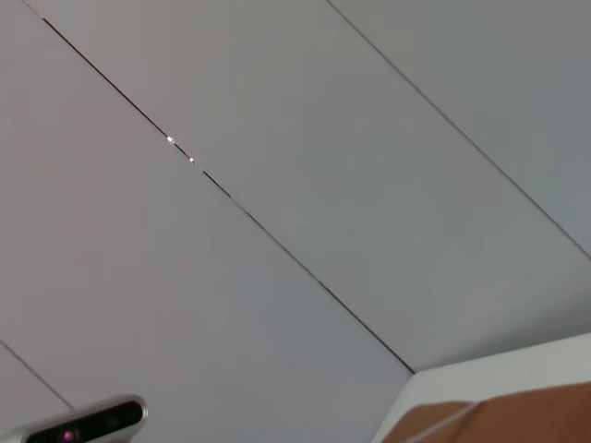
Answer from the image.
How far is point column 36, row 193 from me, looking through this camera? 75.4 cm
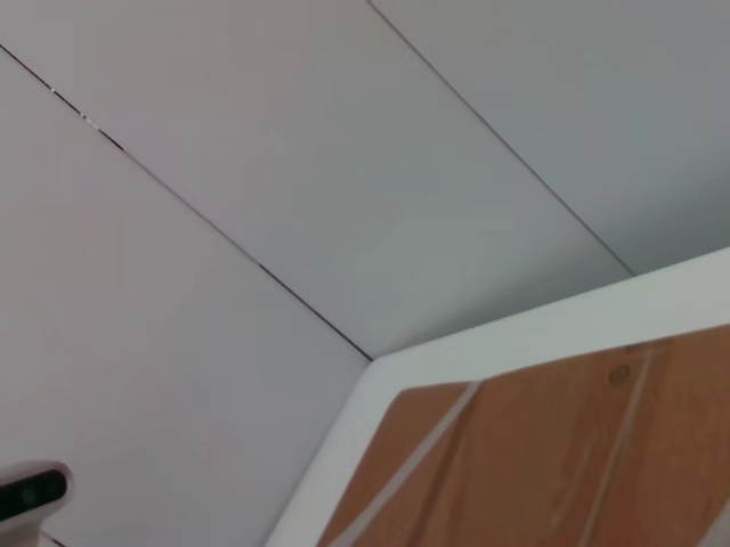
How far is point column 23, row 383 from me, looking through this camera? 69.2 cm
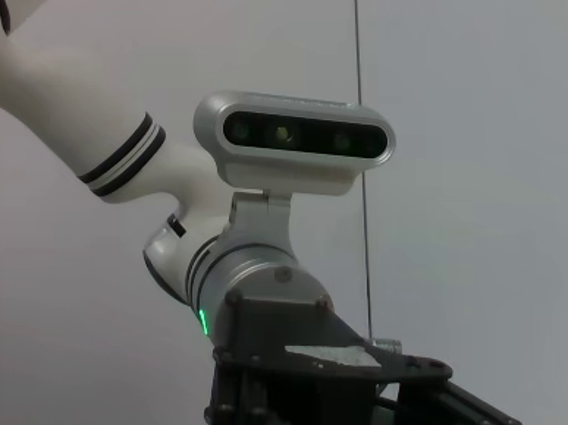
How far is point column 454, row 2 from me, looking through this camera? 76.9 cm
